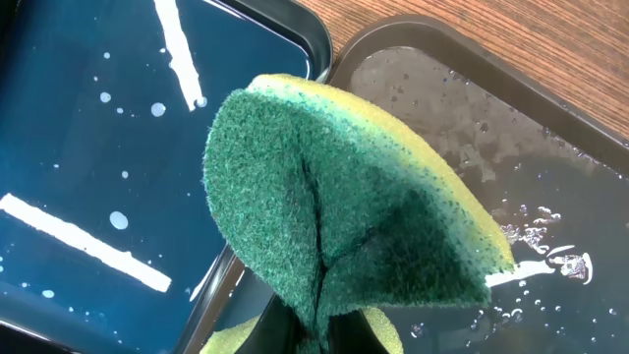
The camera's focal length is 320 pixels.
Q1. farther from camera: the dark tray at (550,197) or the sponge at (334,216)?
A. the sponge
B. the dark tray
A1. B

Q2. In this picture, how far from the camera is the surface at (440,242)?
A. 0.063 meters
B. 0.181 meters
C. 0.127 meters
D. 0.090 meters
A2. A

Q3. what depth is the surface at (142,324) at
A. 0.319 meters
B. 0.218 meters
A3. B

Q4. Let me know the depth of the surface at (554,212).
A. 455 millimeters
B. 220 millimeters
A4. B

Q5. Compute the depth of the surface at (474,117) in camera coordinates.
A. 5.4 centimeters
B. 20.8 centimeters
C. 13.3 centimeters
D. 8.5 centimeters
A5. B

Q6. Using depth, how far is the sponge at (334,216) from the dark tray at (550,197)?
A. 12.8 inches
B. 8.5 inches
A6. B

